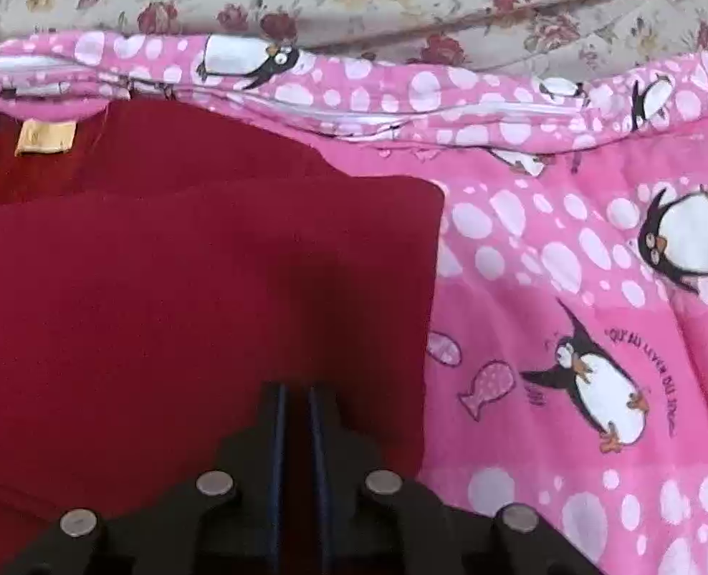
Could you estimate how much farther the spot at pixel <536, 16> is from the camera than the spot at pixel <466, 396> (centimeters)? Use a full sentence. Behind the spot at pixel <466, 396>, at a greater camera distance, sits the spot at pixel <536, 16>, by 6.9 cm.
Which is the far one, the spot at pixel <454, 77> or the spot at pixel <26, 278>? Use a full sentence. Between the spot at pixel <26, 278> and the spot at pixel <454, 77>, the one that lies farther from the camera is the spot at pixel <454, 77>.
Identify whichever of the spot at pixel <444, 565> and the spot at pixel <309, 52> lies farther from the camera. Use a full sentence. Of the two, the spot at pixel <444, 565> and the spot at pixel <309, 52>, the farther is the spot at pixel <309, 52>.
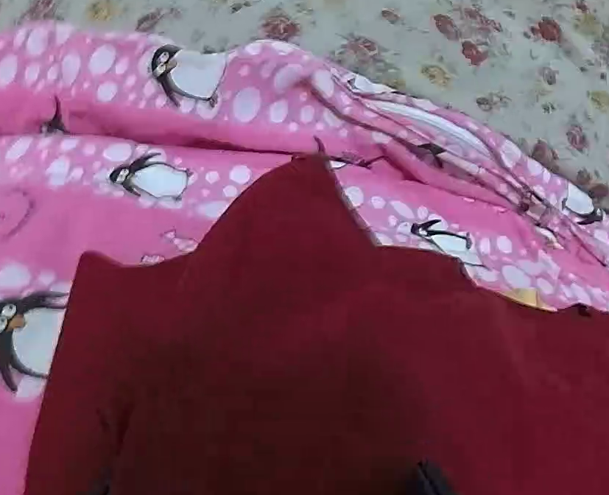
Which is the far one, the spot at pixel <292, 71> or the spot at pixel <12, 316>? Use a full sentence. Between the spot at pixel <12, 316> and the spot at pixel <292, 71>, the one that lies farther from the camera is the spot at pixel <292, 71>.
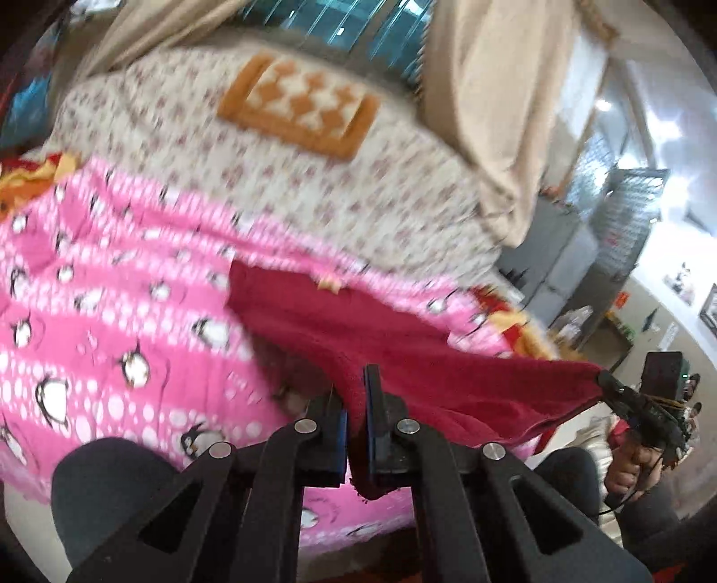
Which is the far one, the spot at pixel <413, 253> or the spot at pixel <238, 459>? Use a full sentence. Between the spot at pixel <238, 459> and the spot at pixel <413, 253>, the one that lies farther from the camera is the spot at pixel <413, 253>.
